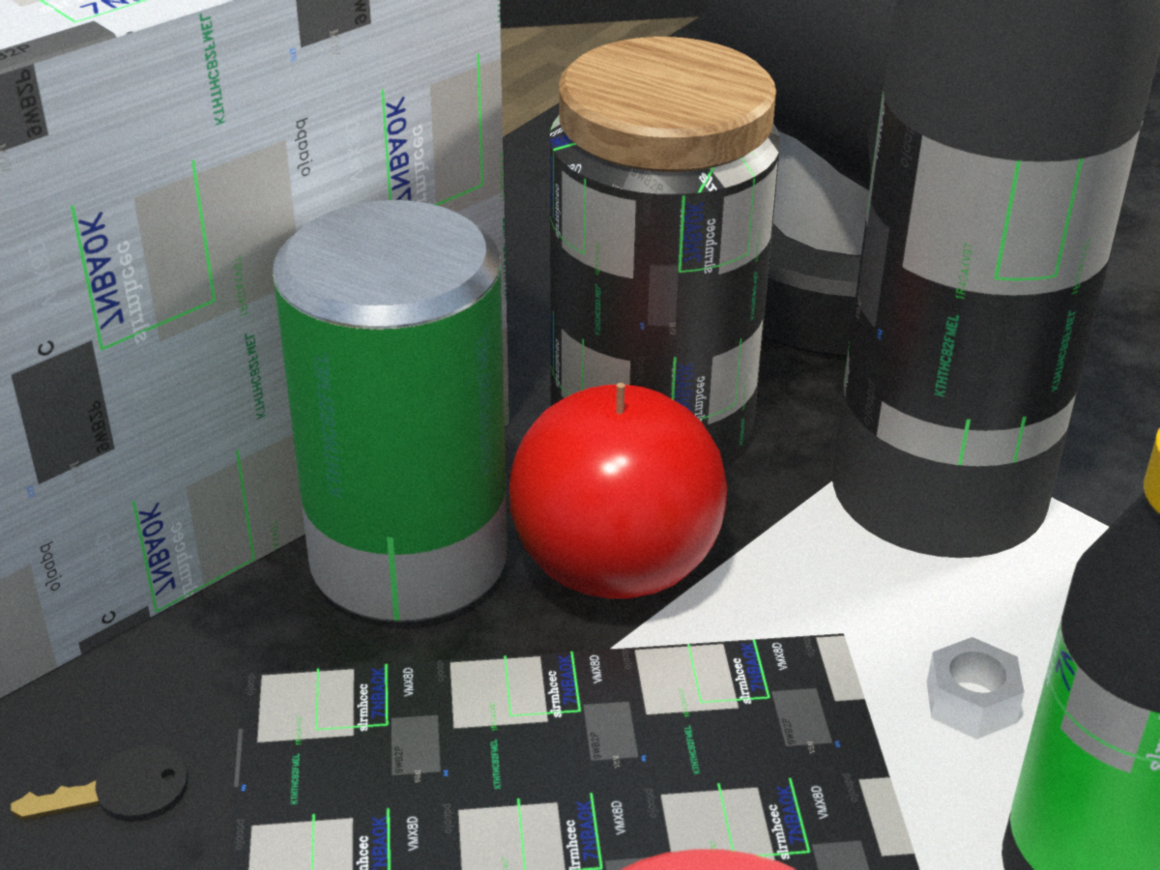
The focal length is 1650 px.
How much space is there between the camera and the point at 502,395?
0.506 meters

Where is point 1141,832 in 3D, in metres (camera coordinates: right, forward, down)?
(0.139, 0.408, 0.098)

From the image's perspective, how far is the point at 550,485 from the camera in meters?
0.503

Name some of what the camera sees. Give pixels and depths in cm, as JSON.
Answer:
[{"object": "jar", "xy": [663, 226], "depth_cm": 52.0}, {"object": "can", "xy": [396, 405], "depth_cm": 47.2}]

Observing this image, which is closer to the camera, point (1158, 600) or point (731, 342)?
point (1158, 600)

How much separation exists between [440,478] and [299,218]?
8.9cm

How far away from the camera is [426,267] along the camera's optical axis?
47.2 centimetres

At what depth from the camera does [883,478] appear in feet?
1.799

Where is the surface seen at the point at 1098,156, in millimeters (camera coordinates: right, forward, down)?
(147, 466, -79)

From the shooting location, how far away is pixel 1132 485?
0.589 m

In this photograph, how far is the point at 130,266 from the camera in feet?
1.513

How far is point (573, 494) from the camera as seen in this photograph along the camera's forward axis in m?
0.499

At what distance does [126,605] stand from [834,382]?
27.8 cm

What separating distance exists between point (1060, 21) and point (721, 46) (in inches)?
5.47

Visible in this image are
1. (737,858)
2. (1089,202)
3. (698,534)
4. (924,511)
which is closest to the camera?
(737,858)

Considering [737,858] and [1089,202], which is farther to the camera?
[1089,202]

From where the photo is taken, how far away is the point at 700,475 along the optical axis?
0.507 metres

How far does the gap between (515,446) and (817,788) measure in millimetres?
194
